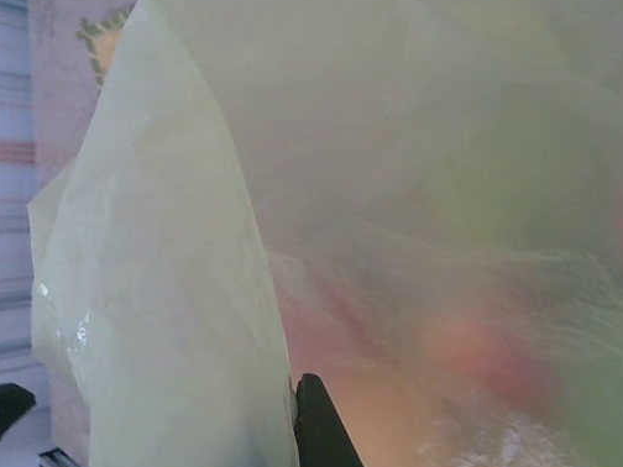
Query: Which one is farther, camera-wise: the surface at (x=577, y=244) or the surface at (x=417, y=53)? Tell me briefly.
Result: It's the surface at (x=417, y=53).
Query: The surface at (x=600, y=48) — depth? Round it. Tell me briefly.
Result: The surface at (x=600, y=48) sits about 20 centimeters away.
Query: For the log: distance between the surface at (x=577, y=244) and the surface at (x=417, y=53)? Round it. Tell me briefly.
Result: About 12 centimeters apart.
Query: distance from camera to the surface at (x=480, y=72)? Round it. Tell me briefly.
Result: It's roughly 23 centimeters from the lens.
Query: What depth does the camera see the surface at (x=382, y=129) at? Round it. Tell me briefly.
Result: It's about 26 centimeters away.
Query: Please report the distance between the lens and the surface at (x=401, y=176). Round it. Tell me briefly.
Result: I'd say 26 centimeters.
Query: Compute the depth of the surface at (x=411, y=441) in camera coordinates. Round it. Tell me briefly.
Result: The surface at (x=411, y=441) sits about 26 centimeters away.
